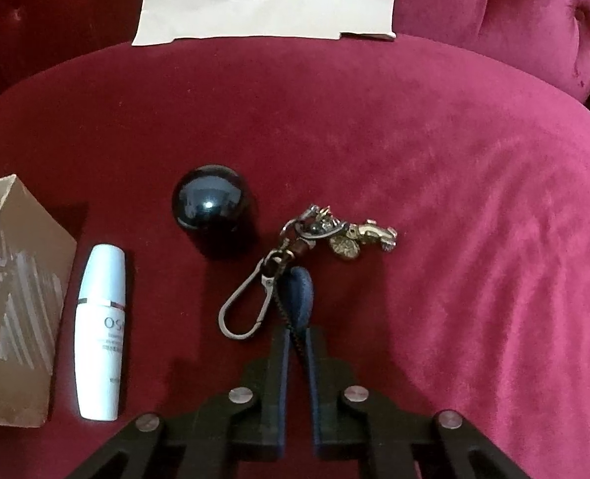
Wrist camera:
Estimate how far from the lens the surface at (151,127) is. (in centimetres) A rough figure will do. I'd estimate 20 centimetres.
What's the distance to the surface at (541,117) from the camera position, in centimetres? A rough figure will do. It's about 23 centimetres away.
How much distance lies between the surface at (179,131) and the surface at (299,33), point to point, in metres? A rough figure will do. Straight line: 0.18 metres.
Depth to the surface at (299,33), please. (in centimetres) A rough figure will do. 27 centimetres, roughly.
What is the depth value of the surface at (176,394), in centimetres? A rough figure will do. Estimated at 12 centimetres.
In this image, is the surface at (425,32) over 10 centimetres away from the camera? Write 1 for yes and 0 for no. 1
